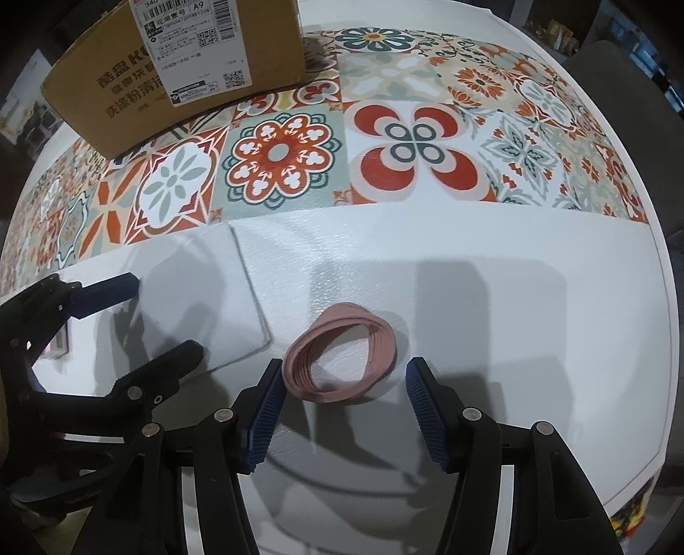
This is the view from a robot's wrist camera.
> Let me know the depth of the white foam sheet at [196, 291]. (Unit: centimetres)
13
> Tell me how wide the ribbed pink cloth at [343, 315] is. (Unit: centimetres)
5
